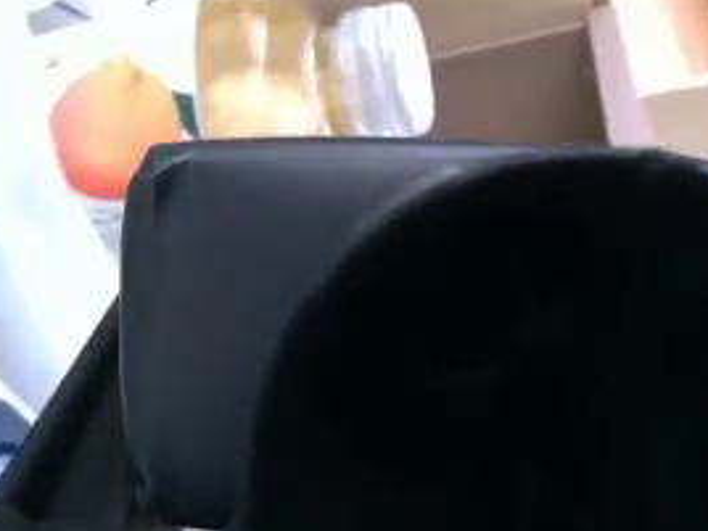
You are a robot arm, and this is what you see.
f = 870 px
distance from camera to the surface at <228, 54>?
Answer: 10.1 in
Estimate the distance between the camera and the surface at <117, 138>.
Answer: 10.1 in
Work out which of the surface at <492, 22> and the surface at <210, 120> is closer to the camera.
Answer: The surface at <210, 120>
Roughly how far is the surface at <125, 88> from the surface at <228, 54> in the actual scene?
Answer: 1.3 in
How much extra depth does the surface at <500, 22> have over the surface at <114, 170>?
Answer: 22.2 in
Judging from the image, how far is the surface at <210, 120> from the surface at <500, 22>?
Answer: 24.7 in
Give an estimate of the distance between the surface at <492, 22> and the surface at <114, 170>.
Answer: 24.9 in
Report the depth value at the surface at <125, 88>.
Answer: 10.1 in
